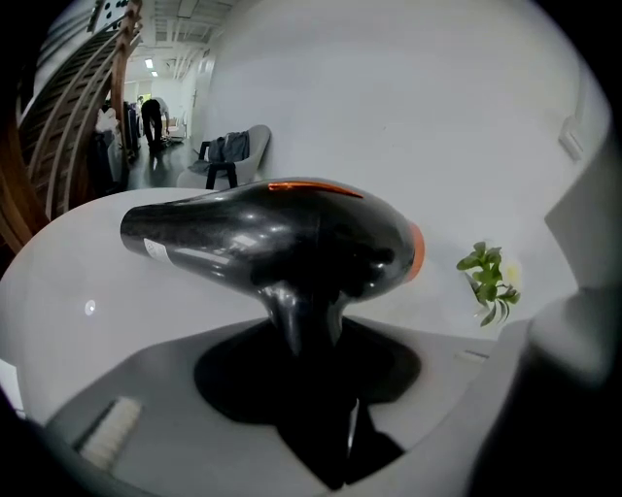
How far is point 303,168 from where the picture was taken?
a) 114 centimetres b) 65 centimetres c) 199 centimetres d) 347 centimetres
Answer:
b)
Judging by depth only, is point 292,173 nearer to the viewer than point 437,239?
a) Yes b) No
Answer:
b)
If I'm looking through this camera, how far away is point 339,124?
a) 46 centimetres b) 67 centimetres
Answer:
a)
